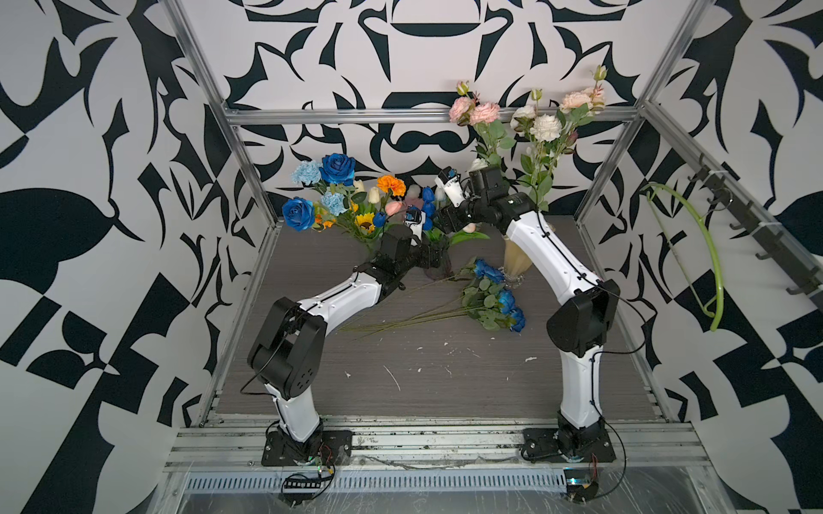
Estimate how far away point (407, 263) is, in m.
0.758
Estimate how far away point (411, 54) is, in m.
0.840
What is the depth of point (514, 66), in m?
0.870
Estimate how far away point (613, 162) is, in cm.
106.6
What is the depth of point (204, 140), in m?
0.874
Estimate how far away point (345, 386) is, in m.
0.853
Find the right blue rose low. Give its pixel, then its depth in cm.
(506, 319), 93.2 cm
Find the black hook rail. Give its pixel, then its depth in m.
(757, 221), 0.609 m
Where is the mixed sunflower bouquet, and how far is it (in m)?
(328, 191), 0.668 m
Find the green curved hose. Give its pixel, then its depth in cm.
(717, 323), 68.3 cm
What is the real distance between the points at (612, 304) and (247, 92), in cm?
102.1
